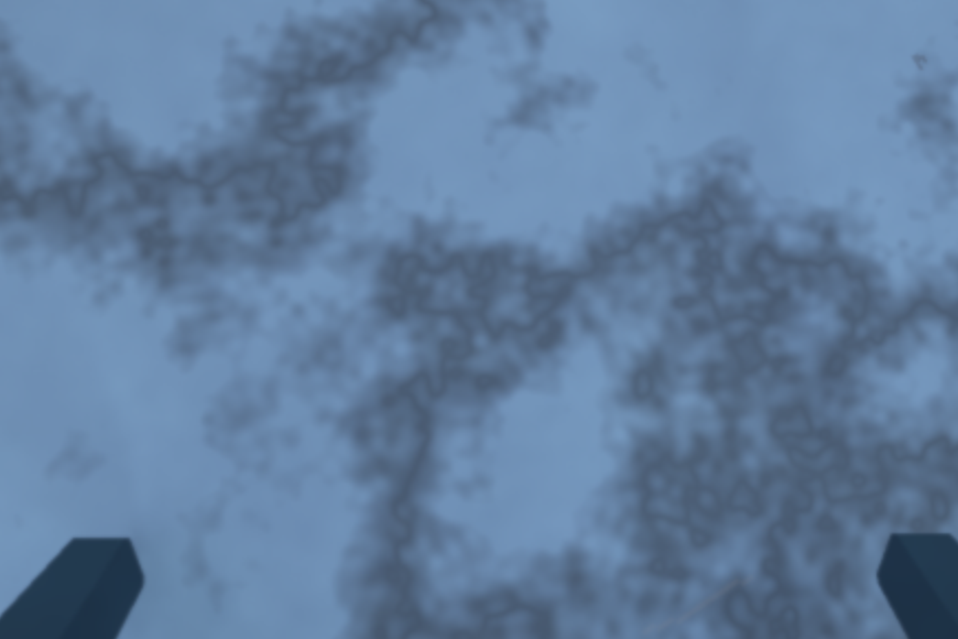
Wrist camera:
Query: Distance from the jaw tips to point (364, 208) along the approach axis? Reply in plain English.
Result: 39 millimeters forward.
Query: In its own camera frame, must the tool tip rise or drop to point straight at point (364, 208)? Reply in plain English.
Result: Looks like up.
Query: In this wrist-cam shot, should you move up or down to point straight at point (29, 261)? Reply in plain English.
Result: Go up.
Query: how much sideways and how much vertical for the gripper to target point (877, 146)
Reply in plain English.
Result: Translate 65 millimeters right and 45 millimeters up.
Query: Quick one: lateral offset from the jaws to point (29, 261)? Reply in plain English.
Result: 76 millimeters left, more or less.
Query: How much does the wrist need to advance for the fingertips to be even with point (29, 261)? Reply in plain English.
Result: Something like 30 millimeters.
Query: Which way is point (364, 208) from the gripper, left or right? Reply in plain English.
Result: I'd say left.
